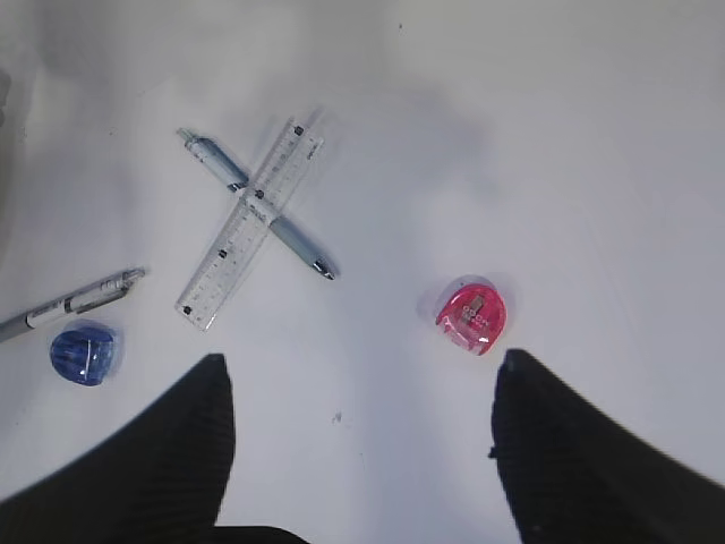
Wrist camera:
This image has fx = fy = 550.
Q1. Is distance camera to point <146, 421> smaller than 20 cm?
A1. Yes.

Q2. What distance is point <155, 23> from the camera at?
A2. I'd estimate 39.6 cm.

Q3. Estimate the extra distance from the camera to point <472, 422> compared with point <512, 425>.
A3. 25.3 cm farther.

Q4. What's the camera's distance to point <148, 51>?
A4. I'd say 39.7 cm.

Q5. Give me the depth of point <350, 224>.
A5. The depth is 37.2 cm.

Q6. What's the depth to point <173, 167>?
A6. About 39.5 cm.

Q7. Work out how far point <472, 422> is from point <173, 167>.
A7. It's about 26.8 cm.

